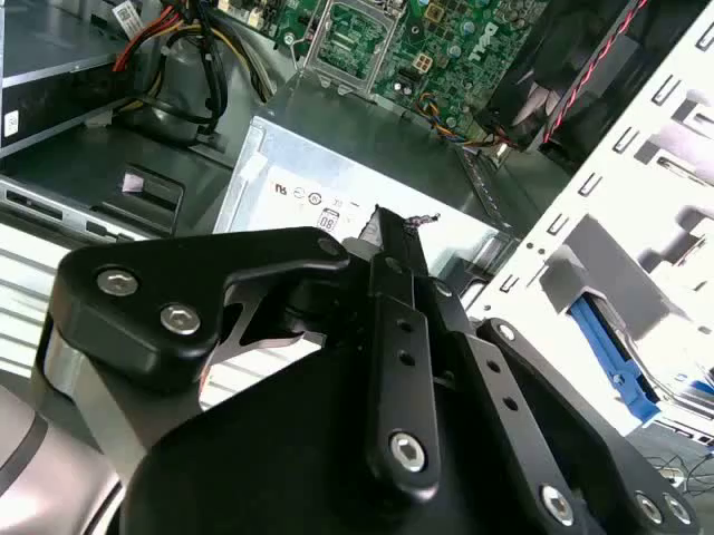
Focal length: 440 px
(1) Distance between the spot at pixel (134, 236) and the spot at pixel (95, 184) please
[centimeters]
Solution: Just about 7.8 cm.
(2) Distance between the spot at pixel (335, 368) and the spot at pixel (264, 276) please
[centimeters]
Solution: Just about 2.5 cm.
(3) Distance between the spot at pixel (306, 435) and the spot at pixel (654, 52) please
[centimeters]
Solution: Just about 19.8 cm.
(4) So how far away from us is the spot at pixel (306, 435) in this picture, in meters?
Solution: I'd say 0.068 m.
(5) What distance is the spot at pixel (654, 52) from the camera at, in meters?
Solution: 0.173 m from the camera.
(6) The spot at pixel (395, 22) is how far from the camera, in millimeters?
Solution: Roughly 293 mm from the viewpoint.
